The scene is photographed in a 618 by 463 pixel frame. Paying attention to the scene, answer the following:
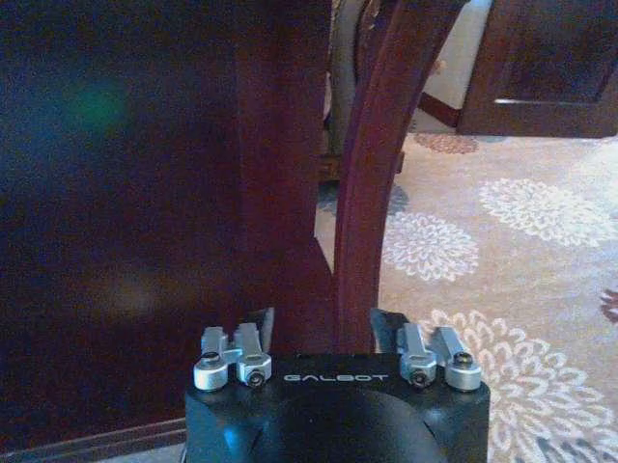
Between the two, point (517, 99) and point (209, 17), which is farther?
point (517, 99)

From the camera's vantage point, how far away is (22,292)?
2.206 feet

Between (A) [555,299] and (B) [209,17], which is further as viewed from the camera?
(A) [555,299]

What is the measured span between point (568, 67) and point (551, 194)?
0.75 m

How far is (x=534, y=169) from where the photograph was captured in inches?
63.23

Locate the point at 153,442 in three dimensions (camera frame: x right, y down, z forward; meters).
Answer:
(-0.250, 0.343, 0.615)

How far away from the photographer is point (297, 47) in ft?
2.43

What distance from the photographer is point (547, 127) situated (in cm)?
190.7

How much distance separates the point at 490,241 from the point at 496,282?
0.19 meters

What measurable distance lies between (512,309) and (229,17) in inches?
36.07

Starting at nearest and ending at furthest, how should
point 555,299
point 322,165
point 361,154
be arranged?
1. point 361,154
2. point 555,299
3. point 322,165

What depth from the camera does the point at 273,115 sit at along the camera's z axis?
0.80m

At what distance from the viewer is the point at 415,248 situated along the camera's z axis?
44.19 inches

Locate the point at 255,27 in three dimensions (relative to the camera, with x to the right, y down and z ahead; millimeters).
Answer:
(-93, -388, 703)

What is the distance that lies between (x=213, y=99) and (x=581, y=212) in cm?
133.0

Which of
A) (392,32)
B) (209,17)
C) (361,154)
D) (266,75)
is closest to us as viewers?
(392,32)

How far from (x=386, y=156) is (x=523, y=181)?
1287mm

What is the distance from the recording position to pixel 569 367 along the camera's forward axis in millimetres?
813

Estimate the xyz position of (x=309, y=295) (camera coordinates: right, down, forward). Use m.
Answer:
(0.010, 0.139, 0.852)

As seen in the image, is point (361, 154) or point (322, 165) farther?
point (322, 165)

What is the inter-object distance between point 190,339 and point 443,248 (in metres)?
0.76

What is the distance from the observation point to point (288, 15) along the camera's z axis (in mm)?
715

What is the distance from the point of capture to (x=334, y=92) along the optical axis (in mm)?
1119
